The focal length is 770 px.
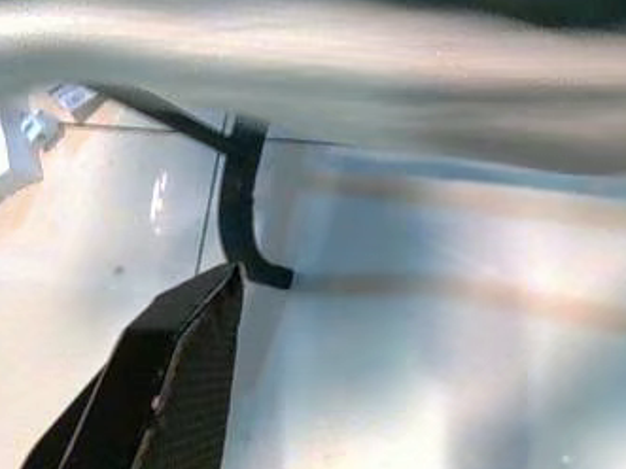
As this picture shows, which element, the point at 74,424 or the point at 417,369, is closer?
the point at 74,424

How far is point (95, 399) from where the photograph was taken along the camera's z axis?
0.274 ft

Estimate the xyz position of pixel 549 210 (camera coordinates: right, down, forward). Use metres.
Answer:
(0.208, -0.022, 0.658)

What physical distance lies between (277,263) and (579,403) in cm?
31.0

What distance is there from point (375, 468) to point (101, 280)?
13.62 inches

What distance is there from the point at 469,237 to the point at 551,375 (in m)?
0.140

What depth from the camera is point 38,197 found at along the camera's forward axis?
0.873 metres

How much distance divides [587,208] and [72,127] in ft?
1.846

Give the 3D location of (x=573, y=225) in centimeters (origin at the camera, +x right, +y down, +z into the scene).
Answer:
(22.7, -0.8, 64.8)

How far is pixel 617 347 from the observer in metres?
0.623

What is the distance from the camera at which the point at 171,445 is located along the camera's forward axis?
0.084 meters

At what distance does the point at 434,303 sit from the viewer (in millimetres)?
691

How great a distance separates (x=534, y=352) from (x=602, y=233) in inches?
4.68

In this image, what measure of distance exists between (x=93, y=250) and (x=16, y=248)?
99mm

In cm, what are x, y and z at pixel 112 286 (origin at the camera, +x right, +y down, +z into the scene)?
(-20.5, 5.1, 82.3)

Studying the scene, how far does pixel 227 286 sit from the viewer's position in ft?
0.360

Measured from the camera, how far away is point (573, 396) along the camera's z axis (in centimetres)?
63.3

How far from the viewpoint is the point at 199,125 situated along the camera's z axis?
735 millimetres

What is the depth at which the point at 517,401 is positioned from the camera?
2.138 feet
